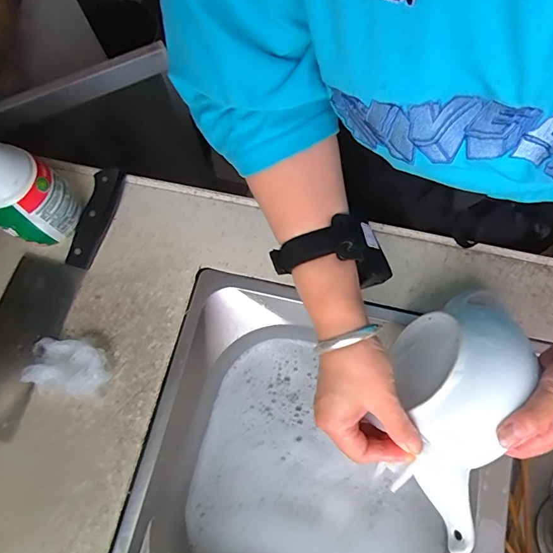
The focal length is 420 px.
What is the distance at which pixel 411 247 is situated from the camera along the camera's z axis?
0.461m

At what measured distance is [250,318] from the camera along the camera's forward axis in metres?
0.468

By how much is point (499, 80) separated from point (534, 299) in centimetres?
31.1

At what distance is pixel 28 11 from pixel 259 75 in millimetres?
838

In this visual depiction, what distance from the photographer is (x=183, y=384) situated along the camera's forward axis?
0.430 meters

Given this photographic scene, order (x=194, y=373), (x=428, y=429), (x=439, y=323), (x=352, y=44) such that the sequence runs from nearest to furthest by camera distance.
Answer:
(x=352, y=44)
(x=428, y=429)
(x=439, y=323)
(x=194, y=373)

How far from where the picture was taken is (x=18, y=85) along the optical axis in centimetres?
85.3

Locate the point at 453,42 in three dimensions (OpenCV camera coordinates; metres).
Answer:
(0.082, -0.108, 0.195)

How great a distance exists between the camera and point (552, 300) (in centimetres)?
43.2

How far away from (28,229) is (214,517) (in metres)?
0.363

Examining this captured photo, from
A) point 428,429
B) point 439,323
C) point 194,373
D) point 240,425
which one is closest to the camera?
point 428,429

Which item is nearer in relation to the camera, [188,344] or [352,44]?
[352,44]

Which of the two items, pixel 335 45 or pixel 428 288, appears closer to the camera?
pixel 335 45

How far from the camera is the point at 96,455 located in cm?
40.7

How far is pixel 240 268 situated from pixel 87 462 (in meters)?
0.239

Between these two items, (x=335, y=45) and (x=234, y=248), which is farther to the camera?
(x=234, y=248)

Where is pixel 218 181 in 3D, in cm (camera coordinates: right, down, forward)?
(-17.3, -28.4, 129.3)

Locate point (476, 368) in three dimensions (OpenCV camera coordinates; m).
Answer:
(0.151, 0.070, 0.310)

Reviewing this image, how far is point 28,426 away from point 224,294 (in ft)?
0.745

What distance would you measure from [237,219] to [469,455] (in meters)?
0.324

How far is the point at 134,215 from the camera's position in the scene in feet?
1.622

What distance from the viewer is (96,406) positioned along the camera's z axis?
420mm

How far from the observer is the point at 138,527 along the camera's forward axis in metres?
0.388
